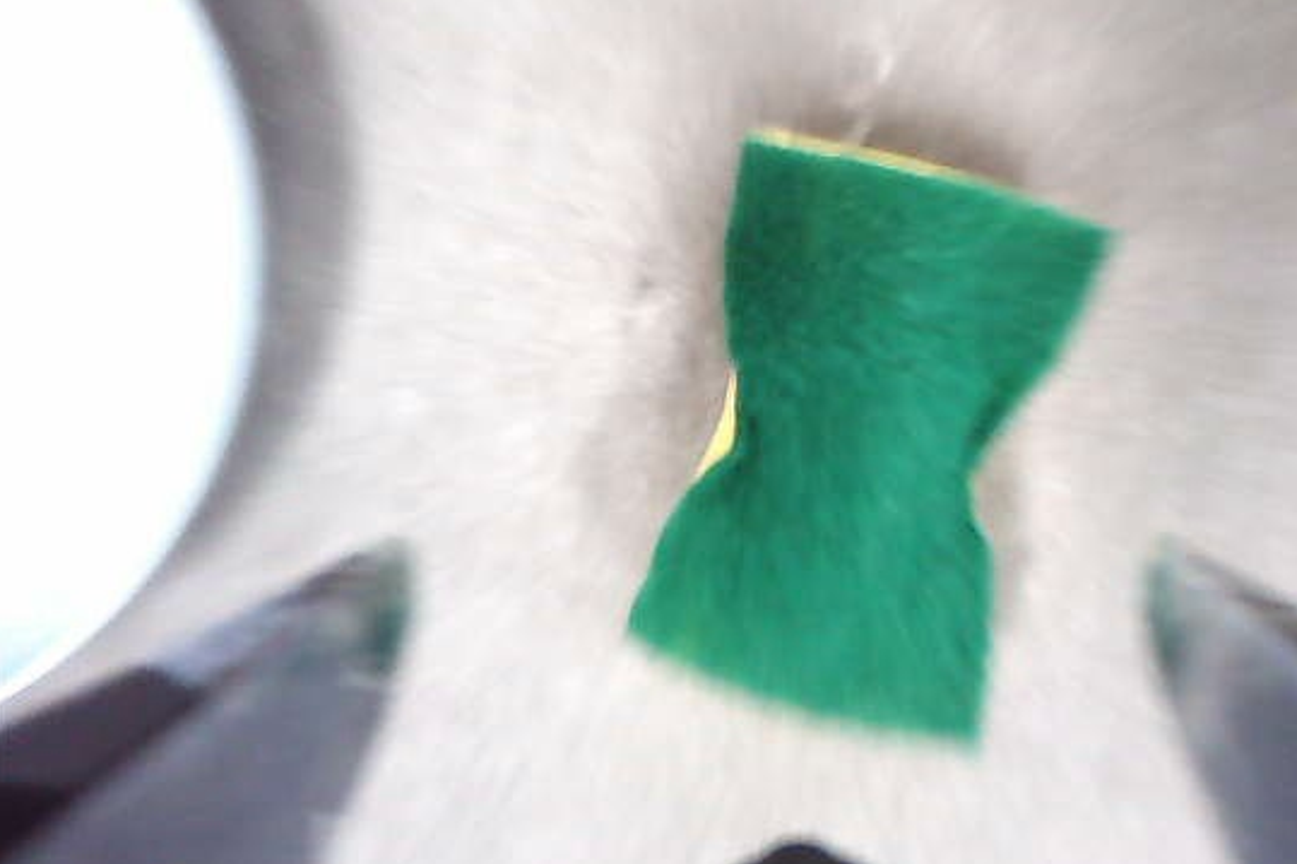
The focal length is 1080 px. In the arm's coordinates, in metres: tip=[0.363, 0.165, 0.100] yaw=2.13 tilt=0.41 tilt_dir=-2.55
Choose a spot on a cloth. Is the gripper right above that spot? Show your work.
Cloth: at (872, 427)
Where the gripper would land: (783, 513)
Gap right in the image ≈ 0.015 m
Gap up in the image ≈ 0.015 m
Image right, in the arm's axes = (cos(yaw), sin(yaw)) = (cos(2.13), sin(2.13)) = (-0.531, 0.848)
Image up, in the arm's axes = (-sin(yaw), cos(yaw)) = (-0.848, -0.531)
Move = gap right * image right + gap up * image up = 0.015 * (-0.531, 0.848) + 0.015 * (-0.848, -0.531) = (-0.021, 0.005) m
Goal = tip + move = (0.363, 0.165) + (-0.021, 0.005) = (0.342, 0.170) m
Length of the move = sqrt((-0.021)^2 + 0.005^2) = 0.022 m
Lined up (within 0.02 m)? 0.022 >= 0.02, so no
